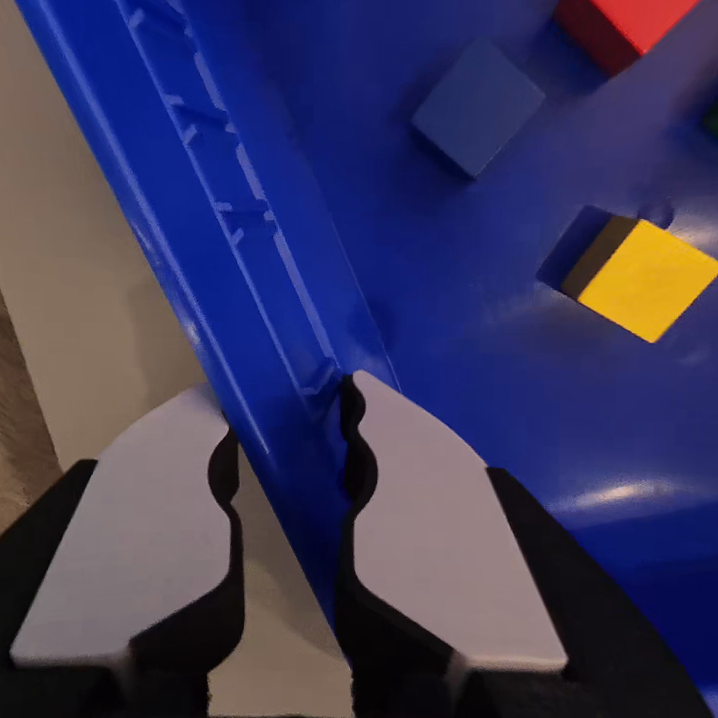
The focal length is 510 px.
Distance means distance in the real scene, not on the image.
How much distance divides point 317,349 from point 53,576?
90 mm

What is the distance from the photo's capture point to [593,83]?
0.165m

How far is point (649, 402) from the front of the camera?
0.187 m

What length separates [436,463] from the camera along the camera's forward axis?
9.6cm

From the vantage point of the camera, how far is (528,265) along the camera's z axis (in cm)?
18.0

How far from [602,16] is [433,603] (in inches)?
5.79

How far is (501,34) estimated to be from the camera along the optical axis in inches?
6.49

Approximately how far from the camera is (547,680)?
0.061 m

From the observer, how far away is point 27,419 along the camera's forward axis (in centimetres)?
111.5

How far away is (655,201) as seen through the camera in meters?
0.172

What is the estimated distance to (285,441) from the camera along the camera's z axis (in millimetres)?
112

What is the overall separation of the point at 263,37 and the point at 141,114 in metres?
0.091

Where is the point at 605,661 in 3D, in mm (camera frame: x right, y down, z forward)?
(30, 38, 64)

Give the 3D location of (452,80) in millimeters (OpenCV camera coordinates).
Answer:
(24, -76, 154)

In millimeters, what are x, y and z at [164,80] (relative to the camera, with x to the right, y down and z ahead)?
(-43, -59, 110)
